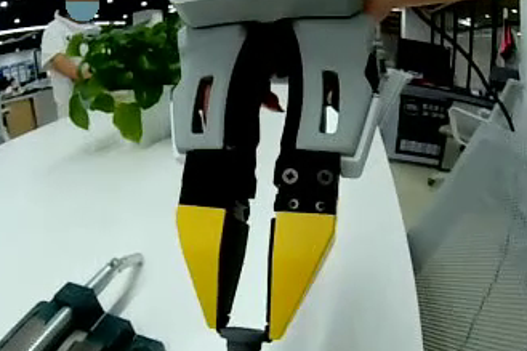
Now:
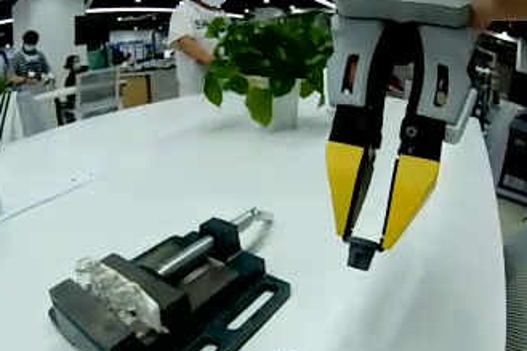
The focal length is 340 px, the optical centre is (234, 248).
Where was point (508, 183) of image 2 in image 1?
[405, 148]
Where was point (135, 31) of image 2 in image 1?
[17, 52]
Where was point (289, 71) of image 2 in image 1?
[154, 80]
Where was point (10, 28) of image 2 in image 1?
out of view
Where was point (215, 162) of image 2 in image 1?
[85, 195]
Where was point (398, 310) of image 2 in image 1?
[290, 345]
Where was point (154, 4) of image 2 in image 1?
[33, 22]
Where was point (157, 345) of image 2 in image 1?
out of view
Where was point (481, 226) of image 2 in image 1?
[378, 216]
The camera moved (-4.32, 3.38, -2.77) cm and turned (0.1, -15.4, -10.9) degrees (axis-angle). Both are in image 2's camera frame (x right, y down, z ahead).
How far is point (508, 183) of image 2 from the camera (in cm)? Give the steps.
In image 1: (405, 148)
Lens distortion: too large to triangulate
Depth by eye ≈ 192.6 cm
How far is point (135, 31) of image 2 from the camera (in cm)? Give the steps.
In image 1: (17, 52)
Lens distortion: too large to triangulate
Depth by eye ≈ 494.5 cm
